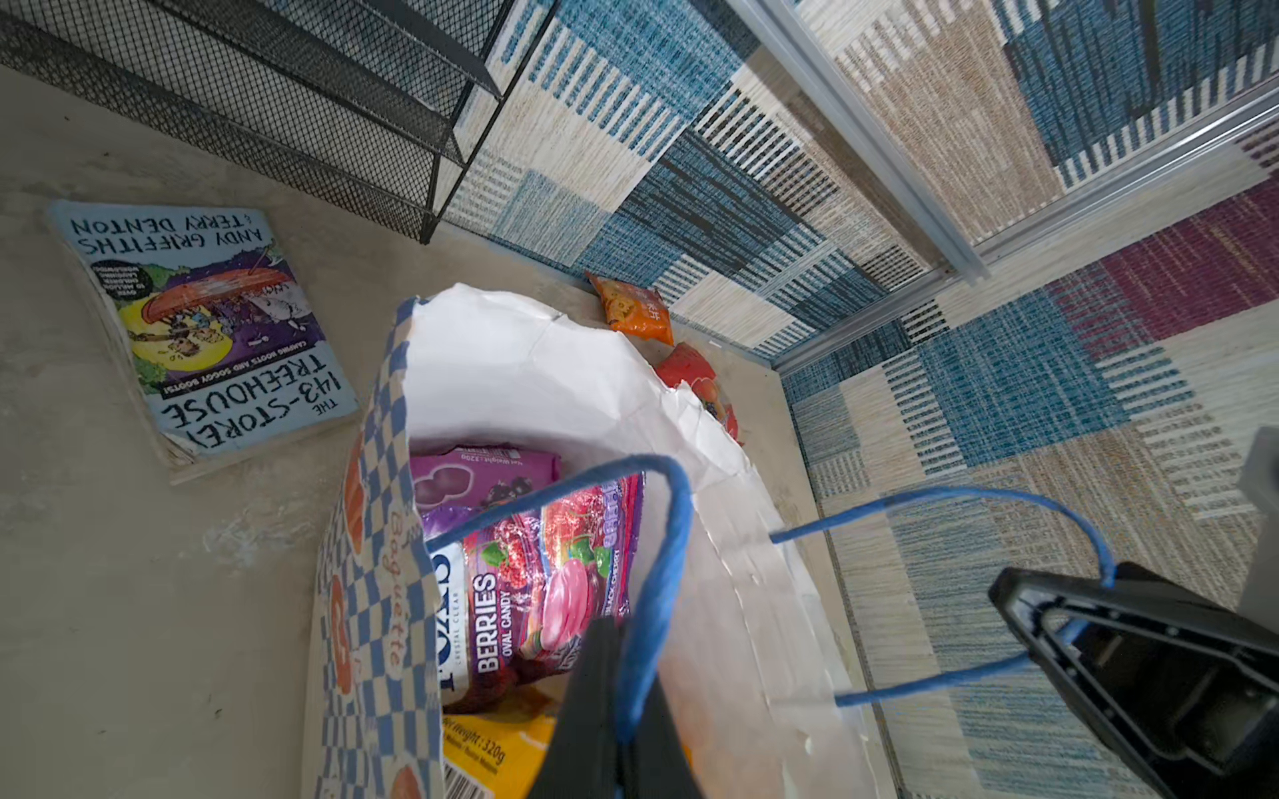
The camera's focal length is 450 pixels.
Operator: If this camera image were flipped horizontally twice, which side of the book would the orange snack packet at (637, 314) be on: left or right?
Robot: Right.
Operator: Does the left half of the photo contain more or less of the book than the right half?
Robot: More.
Operator: Sorting items by how far they are from the camera, closest first, does the orange snack packet at (637, 314) come after the book?
Robot: Yes.
Operator: For an observer way out past the book and the orange snack packet at (637, 314), facing the camera, which would be the foreground object, the orange snack packet at (637, 314) or the book?
Robot: The orange snack packet.
